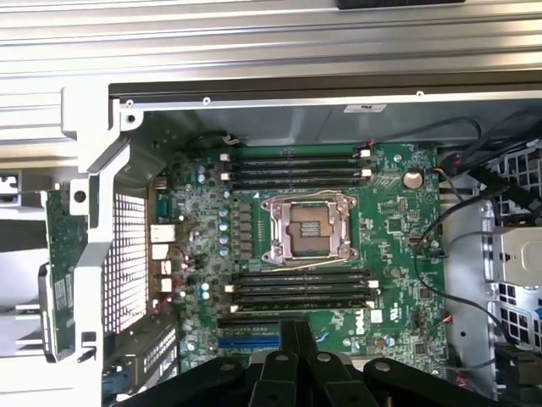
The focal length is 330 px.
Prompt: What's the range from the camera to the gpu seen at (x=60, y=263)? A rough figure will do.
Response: 0.30m

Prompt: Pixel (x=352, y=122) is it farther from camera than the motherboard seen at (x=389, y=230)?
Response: no

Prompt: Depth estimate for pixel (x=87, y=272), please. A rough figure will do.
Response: 0.21m

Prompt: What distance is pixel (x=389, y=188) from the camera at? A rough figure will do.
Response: 0.36m

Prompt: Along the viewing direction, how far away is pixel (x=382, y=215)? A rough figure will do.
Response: 0.36m

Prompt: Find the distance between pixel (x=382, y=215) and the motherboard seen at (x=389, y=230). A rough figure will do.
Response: 0.02m

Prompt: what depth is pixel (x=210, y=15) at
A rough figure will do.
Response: 0.40m

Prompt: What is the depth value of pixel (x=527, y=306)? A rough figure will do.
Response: 0.32m

